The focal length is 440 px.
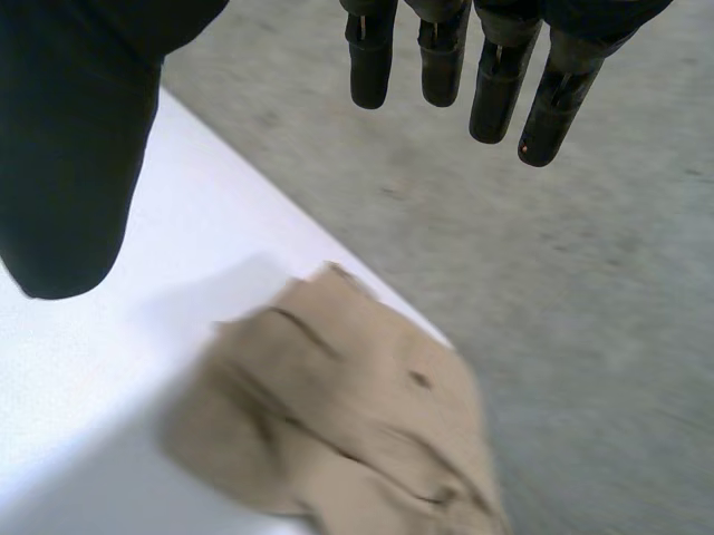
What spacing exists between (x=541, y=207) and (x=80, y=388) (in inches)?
22.22

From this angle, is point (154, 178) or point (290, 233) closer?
point (154, 178)

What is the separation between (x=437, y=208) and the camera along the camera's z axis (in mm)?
630

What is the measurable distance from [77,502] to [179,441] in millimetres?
55

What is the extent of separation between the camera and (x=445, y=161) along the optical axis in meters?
0.609

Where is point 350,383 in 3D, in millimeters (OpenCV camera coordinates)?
(-1, 75, 276)

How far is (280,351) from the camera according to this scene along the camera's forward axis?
268mm

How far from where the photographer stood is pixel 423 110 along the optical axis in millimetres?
596

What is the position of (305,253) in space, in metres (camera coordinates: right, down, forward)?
(-0.061, -0.013, 0.557)

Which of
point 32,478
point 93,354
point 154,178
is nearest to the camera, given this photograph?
point 32,478

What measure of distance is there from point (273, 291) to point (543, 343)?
43.5 centimetres

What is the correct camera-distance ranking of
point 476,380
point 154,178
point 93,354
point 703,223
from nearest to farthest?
point 93,354 → point 154,178 → point 703,223 → point 476,380

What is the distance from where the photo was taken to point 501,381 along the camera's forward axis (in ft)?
2.250

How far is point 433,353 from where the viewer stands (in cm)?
38.8

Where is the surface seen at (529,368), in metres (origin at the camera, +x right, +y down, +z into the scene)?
(0.269, 0.160, 0.670)

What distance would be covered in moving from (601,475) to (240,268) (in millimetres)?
666

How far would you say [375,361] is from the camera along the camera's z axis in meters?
0.307

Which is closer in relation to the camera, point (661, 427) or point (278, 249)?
point (278, 249)

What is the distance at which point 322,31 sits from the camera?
0.594 metres

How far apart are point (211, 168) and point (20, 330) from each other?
14.05 inches

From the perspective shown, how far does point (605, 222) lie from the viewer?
23.15 inches

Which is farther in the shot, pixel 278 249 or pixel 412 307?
pixel 412 307

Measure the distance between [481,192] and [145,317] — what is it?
1.534 feet
